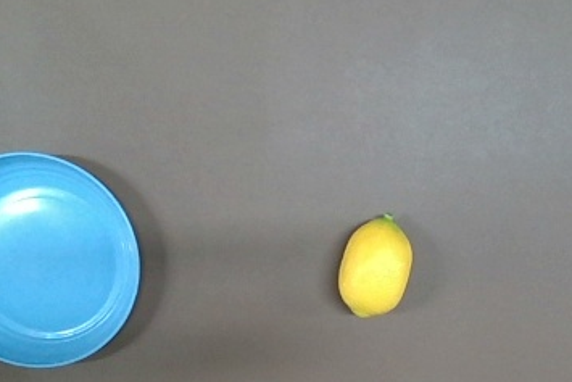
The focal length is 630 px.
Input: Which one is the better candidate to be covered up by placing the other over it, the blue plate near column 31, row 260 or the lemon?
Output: The lemon
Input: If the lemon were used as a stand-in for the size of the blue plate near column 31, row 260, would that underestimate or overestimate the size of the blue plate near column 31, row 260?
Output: Underestimate
